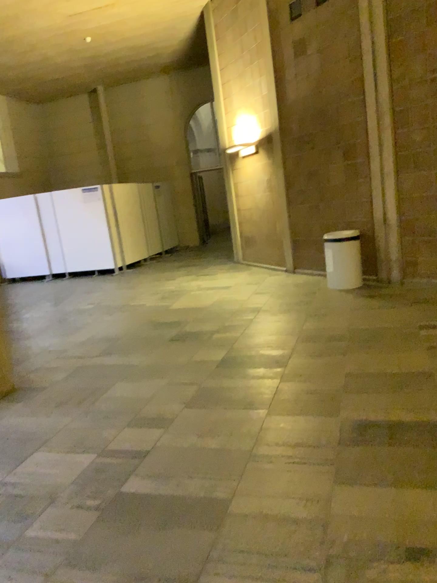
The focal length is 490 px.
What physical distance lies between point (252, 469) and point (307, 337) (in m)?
2.21

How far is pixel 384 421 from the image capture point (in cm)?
281

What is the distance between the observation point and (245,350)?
173 inches

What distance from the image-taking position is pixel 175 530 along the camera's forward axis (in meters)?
2.11

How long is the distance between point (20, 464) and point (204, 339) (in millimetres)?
2320

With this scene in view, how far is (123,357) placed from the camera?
181 inches

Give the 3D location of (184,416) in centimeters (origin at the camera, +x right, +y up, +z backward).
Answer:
(-22, -87, -321)

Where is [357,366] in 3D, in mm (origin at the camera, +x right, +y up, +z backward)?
(1067, -622, -3703)

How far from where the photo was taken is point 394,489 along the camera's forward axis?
2186 millimetres

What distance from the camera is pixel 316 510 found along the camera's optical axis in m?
2.12

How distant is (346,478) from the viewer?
2311mm

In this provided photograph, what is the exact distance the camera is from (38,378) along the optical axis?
4.27 meters

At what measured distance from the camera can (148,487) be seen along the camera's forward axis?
2.46 metres

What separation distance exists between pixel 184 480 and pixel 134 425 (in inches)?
30.9

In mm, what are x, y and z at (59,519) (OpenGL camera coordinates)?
(-746, -1103, -2289)

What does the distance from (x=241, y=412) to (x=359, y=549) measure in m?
1.38

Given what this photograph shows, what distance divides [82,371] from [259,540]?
275cm

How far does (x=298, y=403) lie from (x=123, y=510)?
4.46 ft
